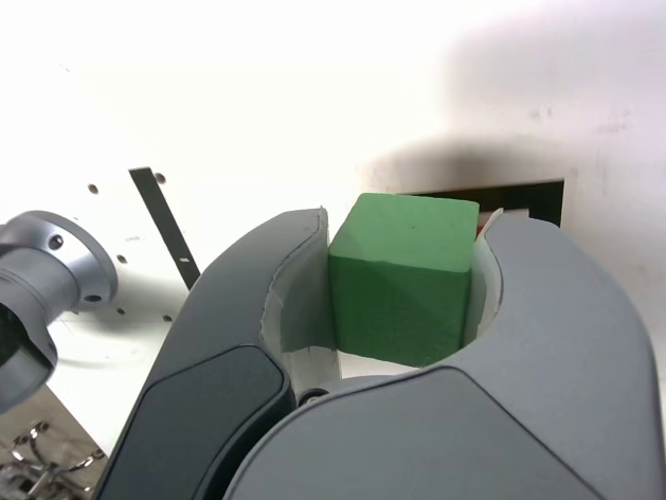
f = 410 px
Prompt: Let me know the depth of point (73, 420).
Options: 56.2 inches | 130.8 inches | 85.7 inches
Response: 85.7 inches

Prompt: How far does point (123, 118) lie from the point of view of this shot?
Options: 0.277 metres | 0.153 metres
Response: 0.277 metres

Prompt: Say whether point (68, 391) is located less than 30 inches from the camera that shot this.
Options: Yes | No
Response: Yes

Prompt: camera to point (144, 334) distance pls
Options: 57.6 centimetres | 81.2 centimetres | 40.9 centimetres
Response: 40.9 centimetres

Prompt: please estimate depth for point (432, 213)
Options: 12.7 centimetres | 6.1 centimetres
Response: 12.7 centimetres

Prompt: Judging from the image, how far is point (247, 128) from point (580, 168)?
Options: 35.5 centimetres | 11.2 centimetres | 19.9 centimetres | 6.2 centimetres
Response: 19.9 centimetres

